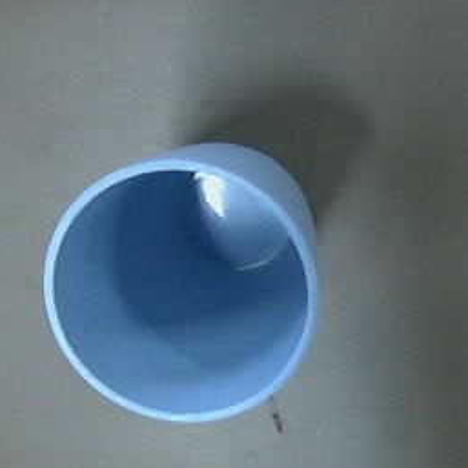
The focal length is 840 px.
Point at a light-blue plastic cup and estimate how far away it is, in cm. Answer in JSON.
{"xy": [183, 261], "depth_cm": 33.7}
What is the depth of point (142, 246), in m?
0.314
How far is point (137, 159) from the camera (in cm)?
33.7
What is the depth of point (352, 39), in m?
0.322
